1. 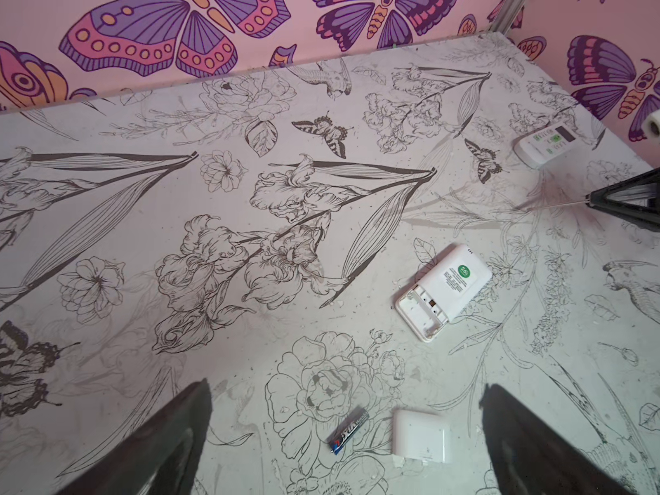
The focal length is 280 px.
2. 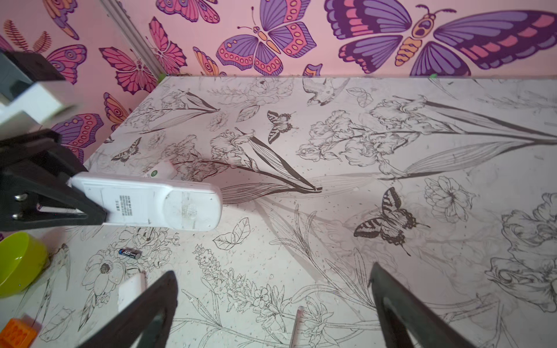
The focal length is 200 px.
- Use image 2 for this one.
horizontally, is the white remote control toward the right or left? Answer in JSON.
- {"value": "left"}
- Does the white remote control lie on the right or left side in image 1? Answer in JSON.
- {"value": "right"}
